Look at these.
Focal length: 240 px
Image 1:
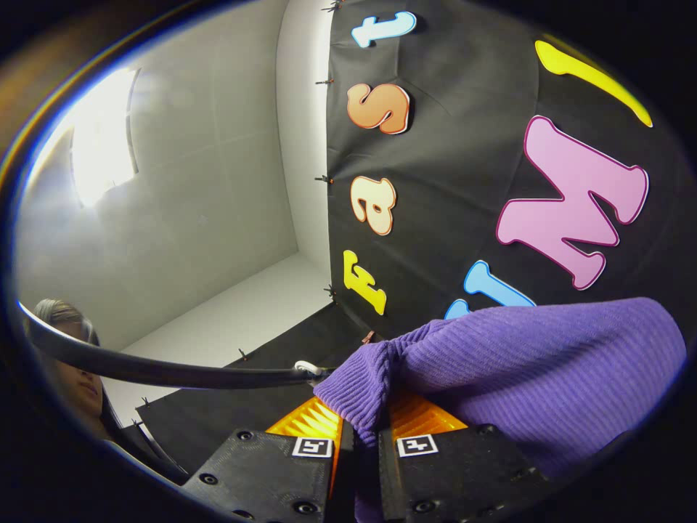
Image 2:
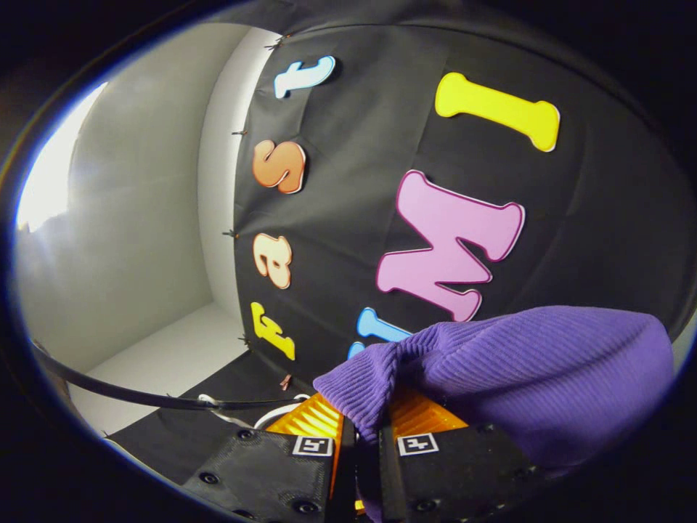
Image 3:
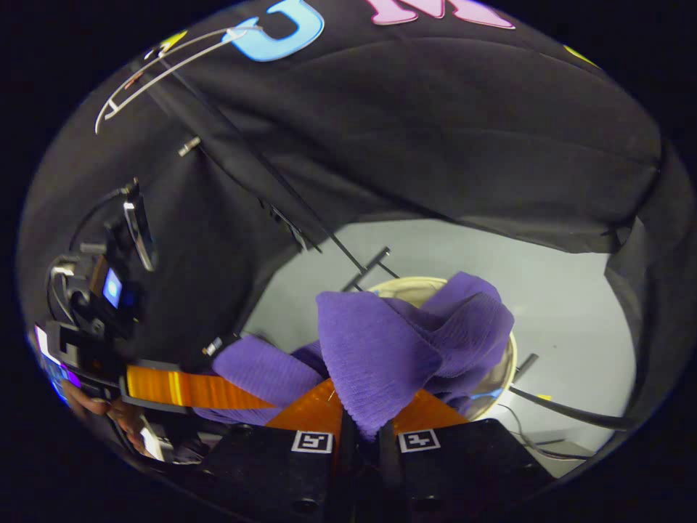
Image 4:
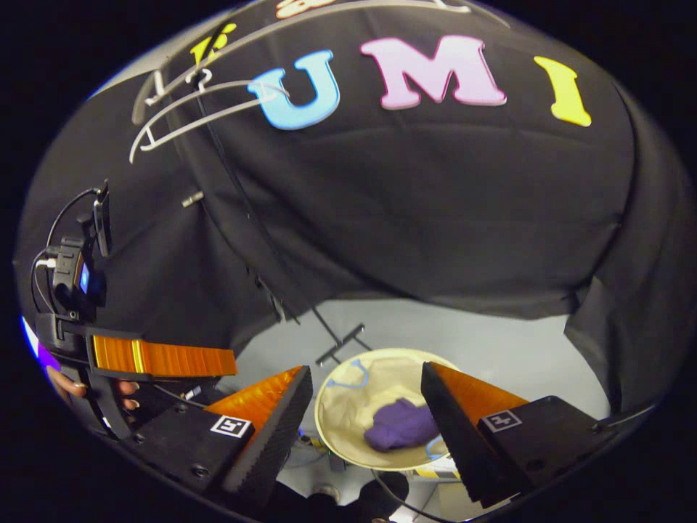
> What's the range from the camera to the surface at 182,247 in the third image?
The image puts the surface at 182,247 in the third image at a depth of 97 cm.
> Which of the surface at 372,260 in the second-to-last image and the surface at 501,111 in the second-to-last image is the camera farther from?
Looking at the surface at 372,260 in the second-to-last image and the surface at 501,111 in the second-to-last image, the one further back is the surface at 372,260 in the second-to-last image.
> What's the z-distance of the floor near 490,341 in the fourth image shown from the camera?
Measured from the camera, the floor near 490,341 in the fourth image shown is 81 cm away.
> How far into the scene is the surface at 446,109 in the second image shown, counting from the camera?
The surface at 446,109 in the second image shown sits 36 cm from the camera.
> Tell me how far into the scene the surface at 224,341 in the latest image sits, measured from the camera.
Looking through the camera, the surface at 224,341 in the latest image is about 127 cm away.
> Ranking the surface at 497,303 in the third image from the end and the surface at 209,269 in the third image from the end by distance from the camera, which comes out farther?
Measured from the camera, the farther of the surface at 497,303 in the third image from the end and the surface at 209,269 in the third image from the end is the surface at 209,269 in the third image from the end.
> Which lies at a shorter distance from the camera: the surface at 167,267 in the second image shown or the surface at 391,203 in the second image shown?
Comparing the surface at 167,267 in the second image shown with the surface at 391,203 in the second image shown, the nearer to the camera is the surface at 391,203 in the second image shown.
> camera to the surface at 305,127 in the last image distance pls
The distance from the camera to the surface at 305,127 in the last image is 62 cm.
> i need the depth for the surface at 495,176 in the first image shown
The camera is separated from the surface at 495,176 in the first image shown by 40 cm.
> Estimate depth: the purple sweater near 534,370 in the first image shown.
The distance between the lens and the purple sweater near 534,370 in the first image shown is 7 cm.
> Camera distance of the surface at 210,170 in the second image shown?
The surface at 210,170 in the second image shown appears at a camera distance of 157 cm.
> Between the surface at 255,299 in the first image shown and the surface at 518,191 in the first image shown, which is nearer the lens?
Weighing the surface at 518,191 in the first image shown against the surface at 255,299 in the first image shown for camera distance, the nearer is the surface at 518,191 in the first image shown.
